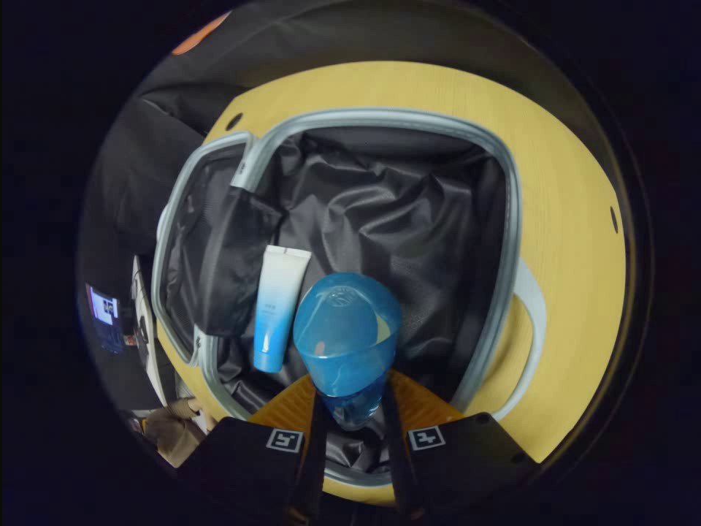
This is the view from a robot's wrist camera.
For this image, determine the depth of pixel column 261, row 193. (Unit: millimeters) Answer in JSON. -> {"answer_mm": 230}
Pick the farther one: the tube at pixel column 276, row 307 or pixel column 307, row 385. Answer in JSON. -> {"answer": "tube at pixel column 276, row 307"}
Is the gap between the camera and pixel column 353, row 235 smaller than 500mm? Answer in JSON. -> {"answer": true}
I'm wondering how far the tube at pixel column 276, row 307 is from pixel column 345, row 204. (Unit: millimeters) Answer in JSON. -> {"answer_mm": 128}
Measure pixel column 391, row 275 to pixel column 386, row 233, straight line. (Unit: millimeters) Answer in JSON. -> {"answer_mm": 40}
